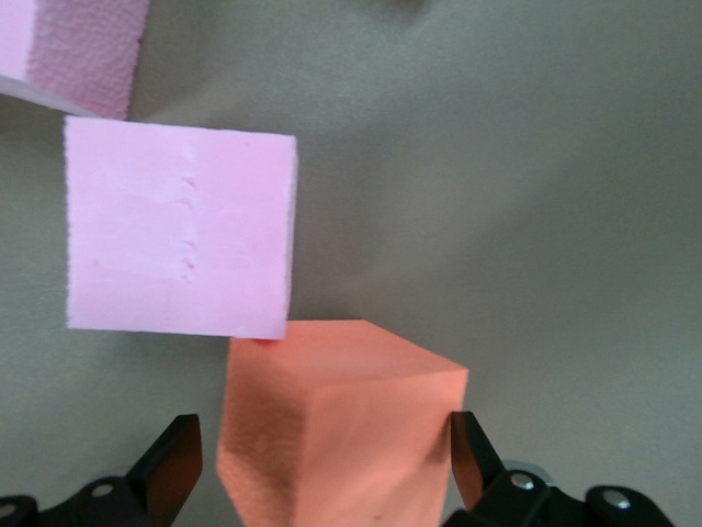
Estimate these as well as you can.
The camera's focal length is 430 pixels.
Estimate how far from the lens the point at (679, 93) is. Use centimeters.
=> Roughly 19.3 centimeters.
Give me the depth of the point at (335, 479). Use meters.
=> The depth is 0.123 meters.
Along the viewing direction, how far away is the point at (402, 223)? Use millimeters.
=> Estimated at 186 millimeters.
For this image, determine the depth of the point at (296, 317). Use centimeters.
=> Roughly 18.7 centimeters.
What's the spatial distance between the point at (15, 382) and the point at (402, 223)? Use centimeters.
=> That's roughly 17.6 centimeters.
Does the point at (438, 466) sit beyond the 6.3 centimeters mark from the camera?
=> Yes
